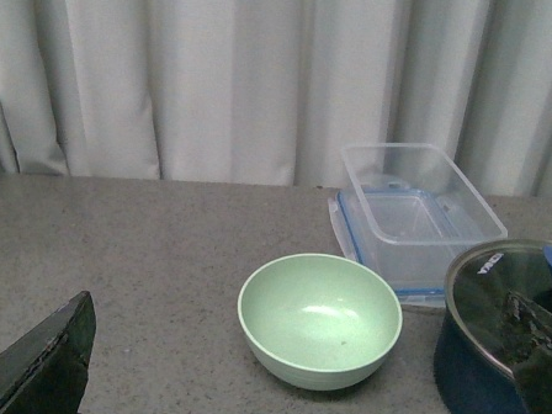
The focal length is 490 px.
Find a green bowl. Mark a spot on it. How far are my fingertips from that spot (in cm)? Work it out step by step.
Where the fingertips would meet: at (285, 303), depth ≈ 10.0 cm
Green bowl: at (320, 318), depth ≈ 44.9 cm
Forward = object depth - fingertip depth = 44.9 - 10.0 = 34.9 cm
Right of the fingertips ≈ 6.0 cm
Down from the fingertips ≈ 9.2 cm
Straight-line distance = √(forward² + right² + down²) = √(34.9² + 6.0² + 9.2²) = 36.6 cm
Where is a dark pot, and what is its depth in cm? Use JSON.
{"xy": [462, 386], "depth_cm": 35.4}
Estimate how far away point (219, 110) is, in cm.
63.3
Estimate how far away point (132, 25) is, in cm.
58.0
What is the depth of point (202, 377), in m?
0.407
